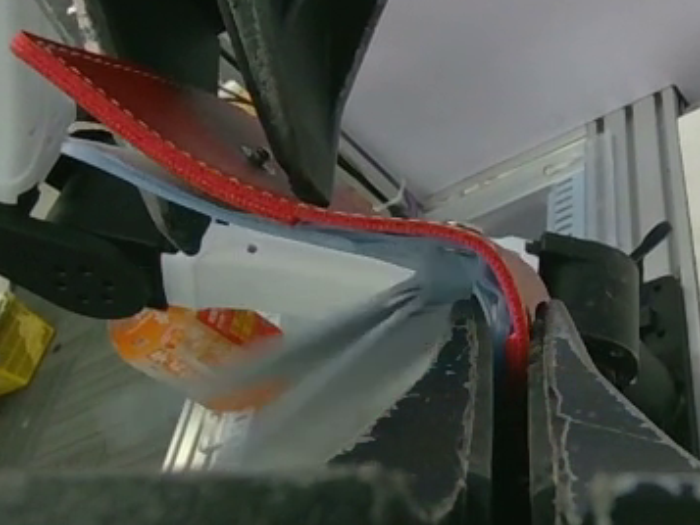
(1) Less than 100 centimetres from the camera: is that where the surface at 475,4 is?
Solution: Yep.
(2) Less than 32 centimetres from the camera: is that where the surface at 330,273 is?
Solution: Nope.
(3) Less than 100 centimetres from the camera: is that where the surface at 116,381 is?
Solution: Nope.
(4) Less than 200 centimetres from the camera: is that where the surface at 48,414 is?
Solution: Nope.
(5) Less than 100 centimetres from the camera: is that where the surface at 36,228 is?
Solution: Yep.
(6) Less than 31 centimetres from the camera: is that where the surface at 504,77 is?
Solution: Nope.
